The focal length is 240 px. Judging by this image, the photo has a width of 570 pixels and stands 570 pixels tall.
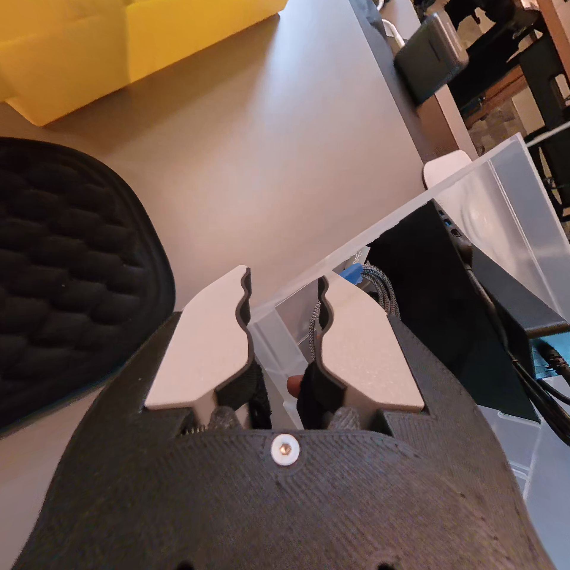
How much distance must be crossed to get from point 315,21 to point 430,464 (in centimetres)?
40.2

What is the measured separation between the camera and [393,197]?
283mm

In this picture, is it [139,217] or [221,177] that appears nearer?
[139,217]

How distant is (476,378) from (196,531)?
22.3 cm

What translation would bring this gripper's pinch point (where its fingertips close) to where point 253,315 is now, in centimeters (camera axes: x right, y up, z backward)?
(-1.9, -2.7, -0.1)

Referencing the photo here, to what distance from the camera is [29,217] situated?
11.0 cm

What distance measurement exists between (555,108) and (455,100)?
1.799ft

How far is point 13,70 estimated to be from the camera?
10.1 centimetres

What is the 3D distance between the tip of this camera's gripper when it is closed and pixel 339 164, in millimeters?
166

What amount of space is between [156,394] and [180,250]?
0.371 ft

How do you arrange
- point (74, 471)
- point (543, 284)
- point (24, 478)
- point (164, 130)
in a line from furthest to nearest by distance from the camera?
point (543, 284) → point (164, 130) → point (24, 478) → point (74, 471)

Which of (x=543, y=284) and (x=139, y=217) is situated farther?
(x=543, y=284)

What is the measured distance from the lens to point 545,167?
4.535ft

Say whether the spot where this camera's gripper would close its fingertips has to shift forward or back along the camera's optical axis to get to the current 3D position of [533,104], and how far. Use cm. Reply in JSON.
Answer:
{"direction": "forward", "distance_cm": 258.5}

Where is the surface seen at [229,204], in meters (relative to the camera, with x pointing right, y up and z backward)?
(-0.042, 0.061, -0.181)

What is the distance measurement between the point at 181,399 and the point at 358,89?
36.8 centimetres

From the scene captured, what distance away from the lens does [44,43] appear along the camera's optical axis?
0.10 metres

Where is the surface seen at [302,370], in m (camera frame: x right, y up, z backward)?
(0.011, -0.055, -0.153)

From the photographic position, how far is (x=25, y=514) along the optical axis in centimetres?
10.6

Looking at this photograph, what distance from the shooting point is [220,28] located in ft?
0.61

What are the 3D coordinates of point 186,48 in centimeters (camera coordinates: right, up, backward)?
(-7.2, 17.2, -17.5)

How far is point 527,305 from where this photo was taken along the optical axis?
0.496 feet

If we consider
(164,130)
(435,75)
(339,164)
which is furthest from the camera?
(435,75)

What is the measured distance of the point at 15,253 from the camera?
106 mm

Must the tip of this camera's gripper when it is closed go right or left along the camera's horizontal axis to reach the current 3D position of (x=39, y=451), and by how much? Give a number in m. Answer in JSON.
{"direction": "left", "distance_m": 0.114}

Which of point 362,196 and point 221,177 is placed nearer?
point 221,177

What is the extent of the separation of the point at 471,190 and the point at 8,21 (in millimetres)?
416
